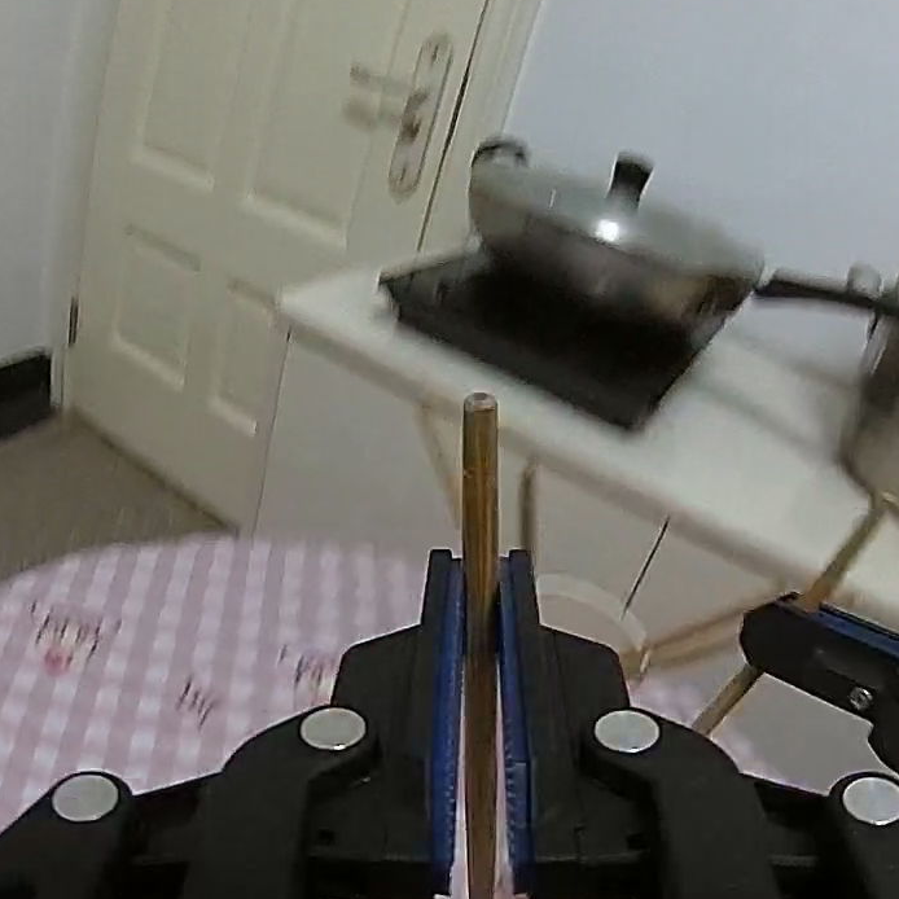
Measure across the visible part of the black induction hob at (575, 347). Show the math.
Real size: about 27.7 cm
Edges: (385, 290), (679, 378)
Size in the image = sqrt((679 - 385)^2 + (378 - 290)^2) = 307 px
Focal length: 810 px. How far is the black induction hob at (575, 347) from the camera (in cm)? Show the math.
Depth = focal length * real size / size in the image = 810 * 27.7 / 307 = 73.1 cm
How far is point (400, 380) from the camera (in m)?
0.674
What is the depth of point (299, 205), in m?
1.279
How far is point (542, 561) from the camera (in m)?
0.656
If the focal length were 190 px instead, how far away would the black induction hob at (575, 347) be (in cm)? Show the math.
Depth = focal length * real size / size in the image = 190 * 27.7 / 307 = 17.1 cm
